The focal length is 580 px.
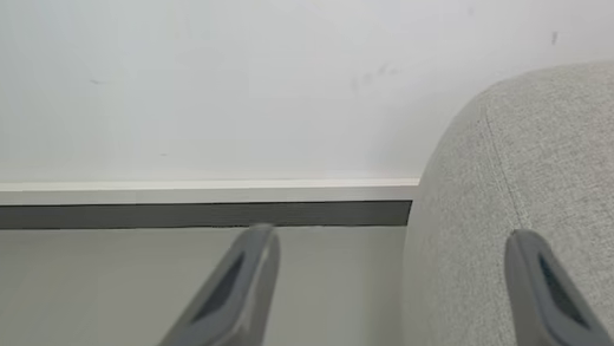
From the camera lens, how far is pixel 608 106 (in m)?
0.298

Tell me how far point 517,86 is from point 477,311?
166 millimetres

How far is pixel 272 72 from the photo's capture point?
0.638 m

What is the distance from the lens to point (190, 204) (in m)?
0.748

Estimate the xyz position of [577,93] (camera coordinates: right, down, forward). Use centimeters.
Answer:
(15.6, -4.7, 31.9)

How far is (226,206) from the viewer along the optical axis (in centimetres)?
74.6

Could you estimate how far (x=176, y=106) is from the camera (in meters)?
0.672

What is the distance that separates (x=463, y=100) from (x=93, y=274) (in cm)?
47.9

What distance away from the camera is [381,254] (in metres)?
0.709

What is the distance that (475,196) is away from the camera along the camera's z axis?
30.2 cm

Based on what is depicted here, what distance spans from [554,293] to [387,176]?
2.057 ft

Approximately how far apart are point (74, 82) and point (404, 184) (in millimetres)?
383

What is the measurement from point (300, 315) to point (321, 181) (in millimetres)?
170

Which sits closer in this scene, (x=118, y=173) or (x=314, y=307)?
(x=314, y=307)

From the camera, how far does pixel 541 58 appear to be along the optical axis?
1.957 ft

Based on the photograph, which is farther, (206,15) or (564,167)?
(206,15)

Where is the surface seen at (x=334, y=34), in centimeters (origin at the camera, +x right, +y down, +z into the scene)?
(2.8, -14.3, 60.8)

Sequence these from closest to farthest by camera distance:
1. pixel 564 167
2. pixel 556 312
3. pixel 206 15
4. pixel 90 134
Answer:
pixel 556 312 → pixel 564 167 → pixel 206 15 → pixel 90 134

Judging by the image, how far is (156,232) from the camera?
774 mm

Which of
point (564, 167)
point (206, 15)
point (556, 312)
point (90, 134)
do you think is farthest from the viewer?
point (90, 134)

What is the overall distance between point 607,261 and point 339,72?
1.468 ft

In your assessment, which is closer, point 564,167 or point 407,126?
point 564,167

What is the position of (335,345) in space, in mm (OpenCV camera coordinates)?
(29, 183, 606)
